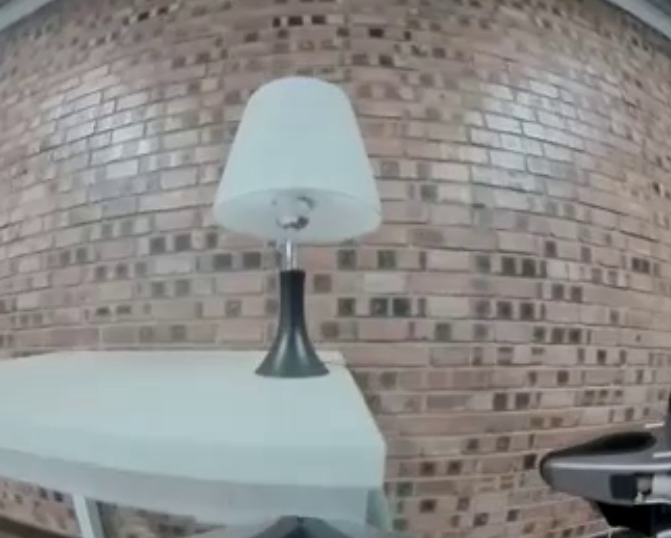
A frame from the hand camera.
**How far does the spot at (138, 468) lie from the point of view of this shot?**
Roughly 13.4 centimetres from the viewpoint.

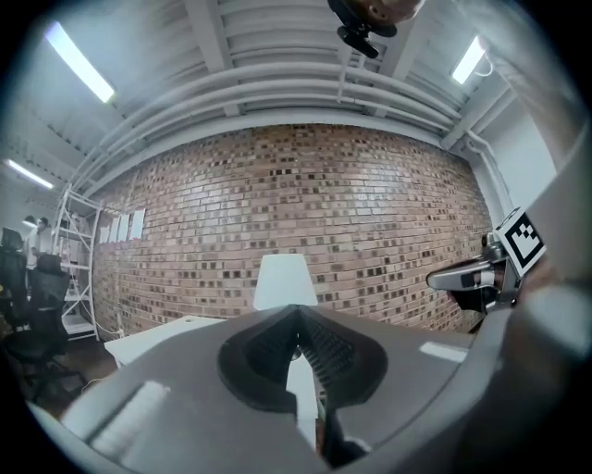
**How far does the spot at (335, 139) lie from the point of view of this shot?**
Roughly 110.1 centimetres from the viewpoint.

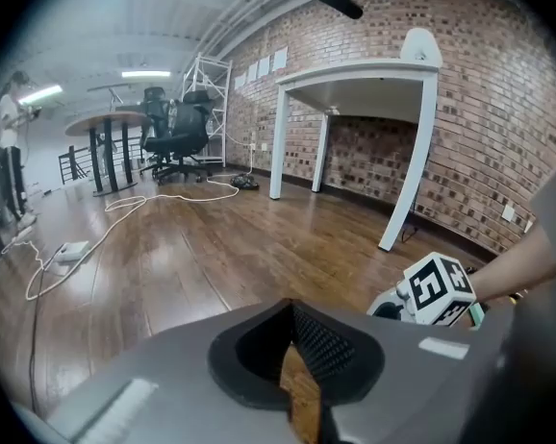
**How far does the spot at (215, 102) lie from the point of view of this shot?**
Roughly 233.0 centimetres from the viewpoint.

